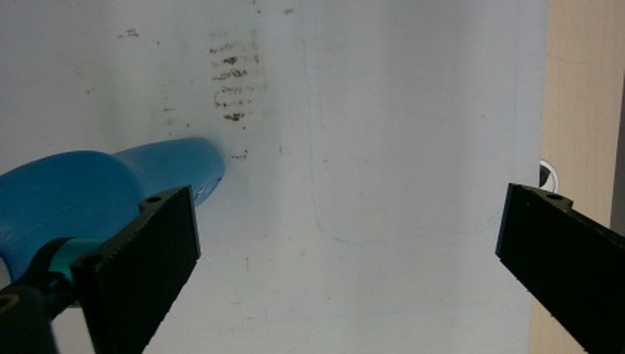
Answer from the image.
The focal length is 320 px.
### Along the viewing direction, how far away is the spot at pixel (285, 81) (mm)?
Depth: 264 millimetres.

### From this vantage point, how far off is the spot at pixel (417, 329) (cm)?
30.4 centimetres or so.

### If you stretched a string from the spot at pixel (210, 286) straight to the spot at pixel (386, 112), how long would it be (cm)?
About 22.0 centimetres.

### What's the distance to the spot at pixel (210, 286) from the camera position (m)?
0.290 metres.

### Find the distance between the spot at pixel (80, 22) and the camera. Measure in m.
Looks like 0.252 metres.

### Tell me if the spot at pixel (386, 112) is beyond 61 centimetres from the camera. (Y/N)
N

